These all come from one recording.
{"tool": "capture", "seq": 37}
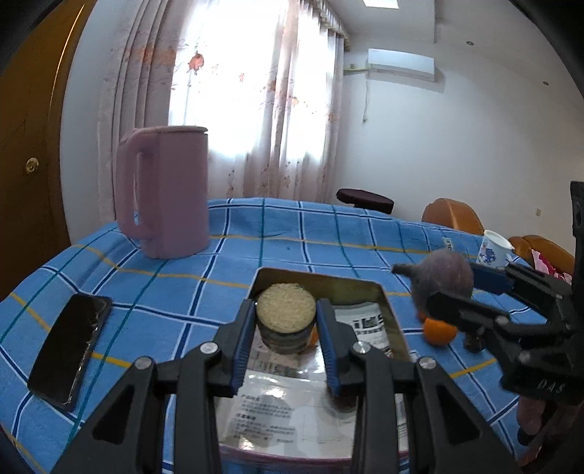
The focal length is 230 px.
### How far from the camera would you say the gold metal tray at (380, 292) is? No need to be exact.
Approximately 24 cm

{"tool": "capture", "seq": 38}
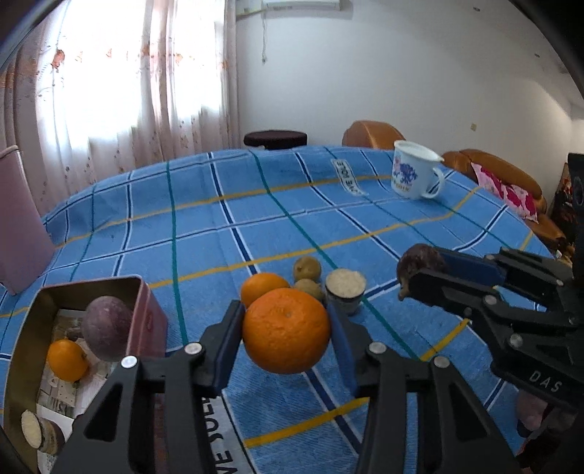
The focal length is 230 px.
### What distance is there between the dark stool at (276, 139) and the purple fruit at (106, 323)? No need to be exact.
Approximately 197 cm

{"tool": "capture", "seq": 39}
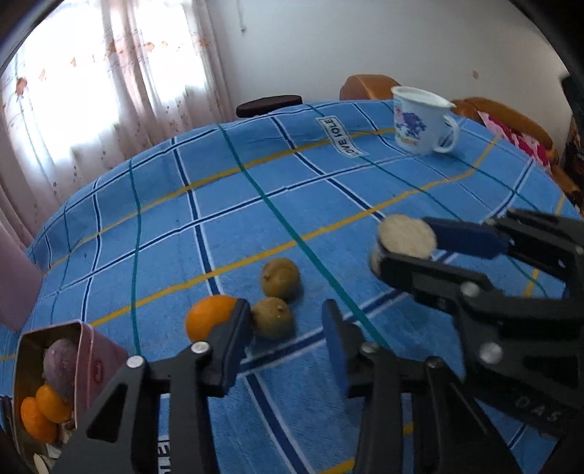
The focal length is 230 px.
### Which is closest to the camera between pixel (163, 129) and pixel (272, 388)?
Pixel (272, 388)

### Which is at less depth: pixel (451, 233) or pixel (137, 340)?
Pixel (451, 233)

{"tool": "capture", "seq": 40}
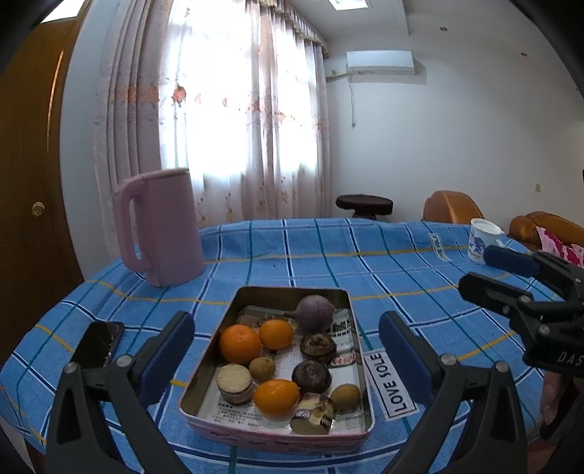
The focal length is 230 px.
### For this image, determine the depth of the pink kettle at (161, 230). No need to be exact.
Approximately 35 cm

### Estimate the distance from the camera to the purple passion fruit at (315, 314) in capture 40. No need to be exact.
Approximately 24 cm

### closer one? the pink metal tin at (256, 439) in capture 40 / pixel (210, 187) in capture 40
The pink metal tin at (256, 439) in capture 40

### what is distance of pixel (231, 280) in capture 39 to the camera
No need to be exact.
Approximately 16 cm

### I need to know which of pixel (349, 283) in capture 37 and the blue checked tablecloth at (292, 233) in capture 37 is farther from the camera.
The blue checked tablecloth at (292, 233) in capture 37

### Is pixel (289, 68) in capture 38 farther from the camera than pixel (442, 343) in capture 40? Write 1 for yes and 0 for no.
1

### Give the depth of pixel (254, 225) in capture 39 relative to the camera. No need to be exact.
Approximately 20 cm

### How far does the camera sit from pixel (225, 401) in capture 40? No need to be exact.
Approximately 17 cm

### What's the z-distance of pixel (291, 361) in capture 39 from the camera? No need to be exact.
Approximately 12 cm

